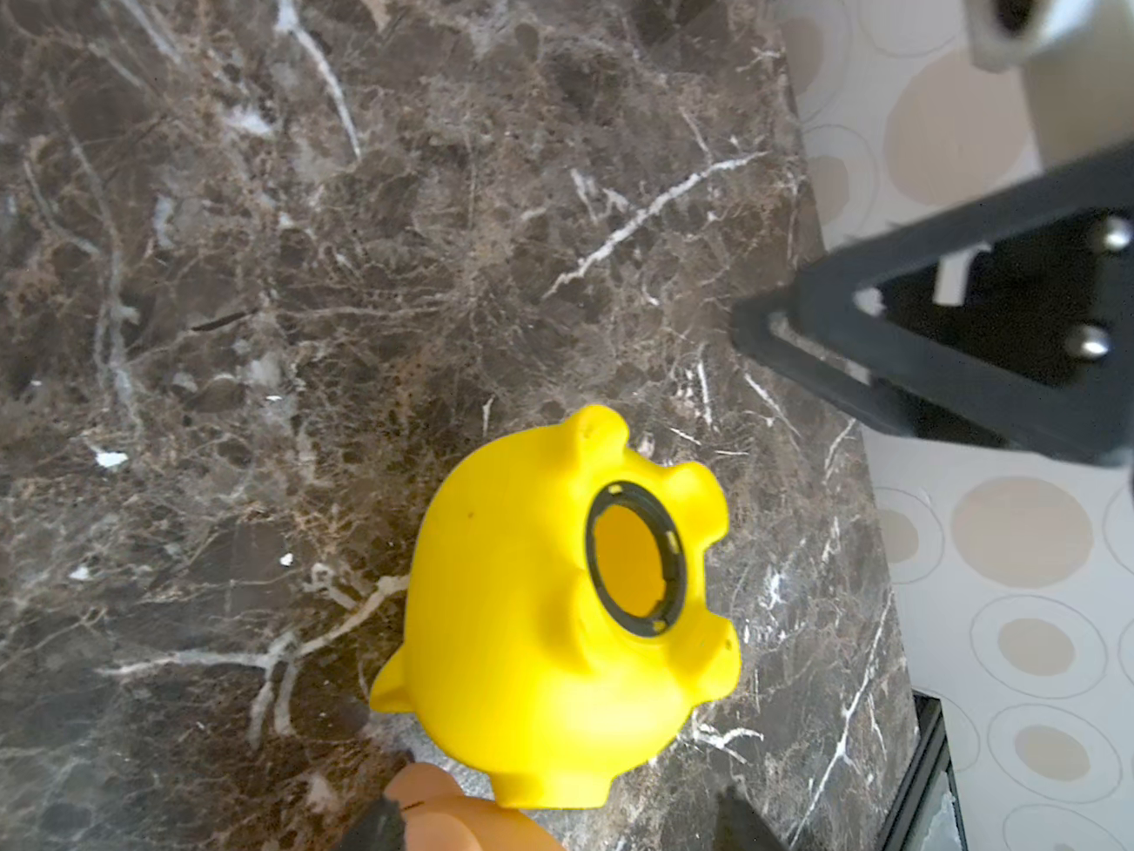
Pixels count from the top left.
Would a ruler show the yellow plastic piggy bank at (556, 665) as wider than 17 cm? No
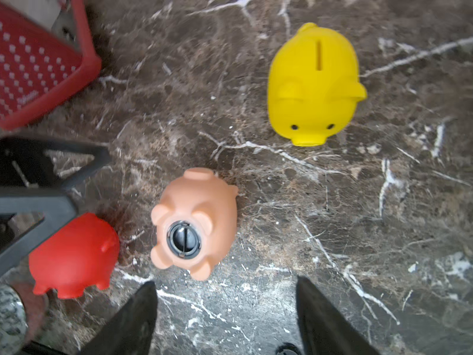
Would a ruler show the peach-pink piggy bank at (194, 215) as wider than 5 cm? Yes
